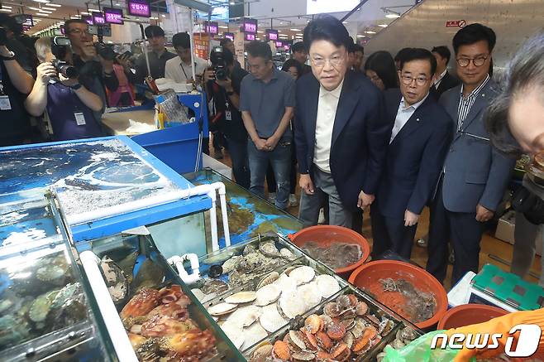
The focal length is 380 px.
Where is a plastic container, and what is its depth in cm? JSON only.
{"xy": [396, 272], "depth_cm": 173.2}
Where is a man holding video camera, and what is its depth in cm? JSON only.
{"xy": [229, 109], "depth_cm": 372.9}
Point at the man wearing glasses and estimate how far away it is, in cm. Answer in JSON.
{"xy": [466, 162], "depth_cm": 202.7}
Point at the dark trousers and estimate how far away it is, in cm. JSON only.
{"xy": [458, 238], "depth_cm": 219.5}
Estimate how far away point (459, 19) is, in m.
4.28
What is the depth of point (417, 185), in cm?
216.8
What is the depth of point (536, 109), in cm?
91.5
